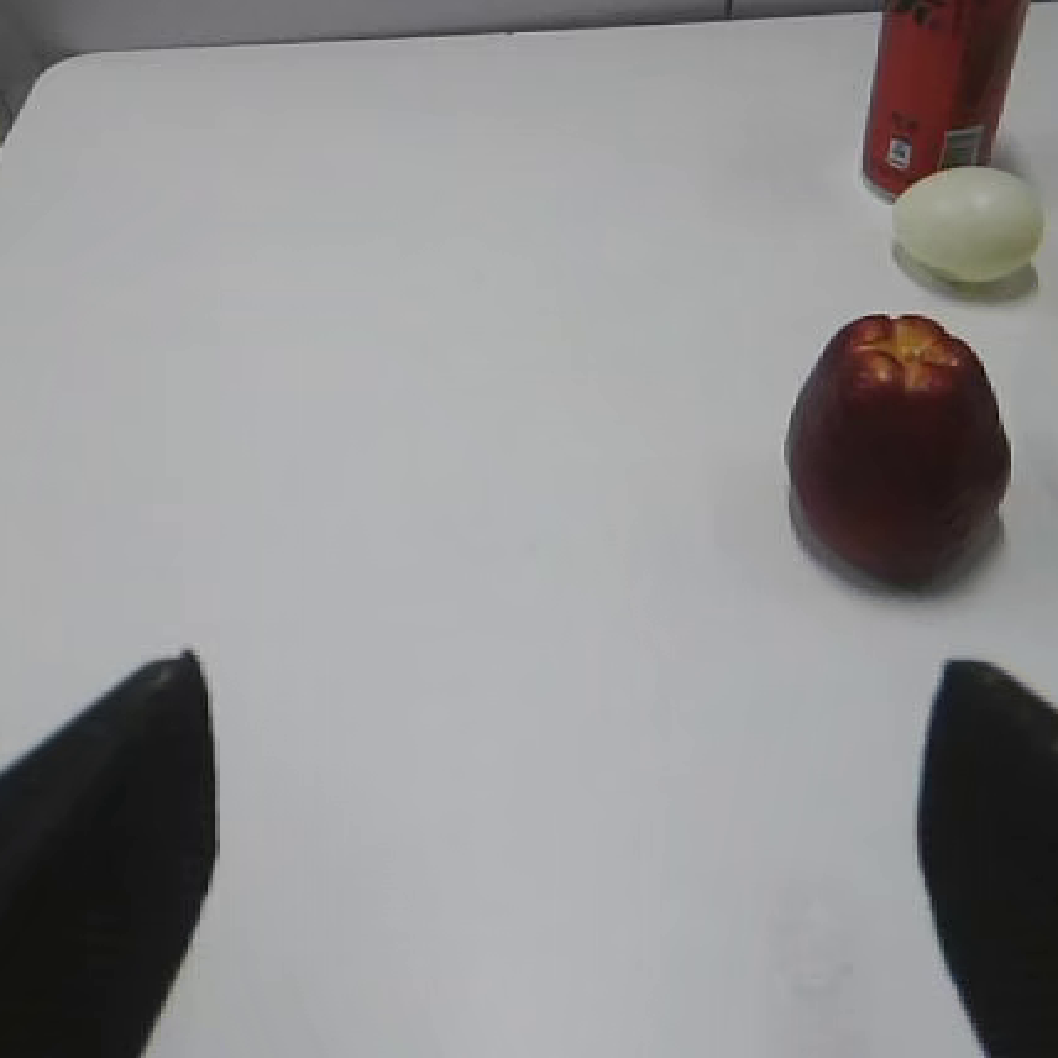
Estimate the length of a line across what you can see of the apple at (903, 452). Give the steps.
Actual size ≈ 7.2 cm
Endpoints: (789, 424), (1009, 479)
Size in pixels = √((1009 - 789)² + (479 - 424)²) = 227 px
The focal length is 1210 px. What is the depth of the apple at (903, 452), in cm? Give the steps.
Depth = focal length · actual size / size in pixels = 1210 · 7.2 / 227 = 38.4 cm
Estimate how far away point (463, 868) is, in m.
0.362
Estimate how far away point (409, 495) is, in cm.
46.3
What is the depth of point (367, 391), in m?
0.503
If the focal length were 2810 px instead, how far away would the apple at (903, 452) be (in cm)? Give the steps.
Depth = focal length · actual size / size in pixels = 2810 · 7.2 / 227 = 89.1 cm
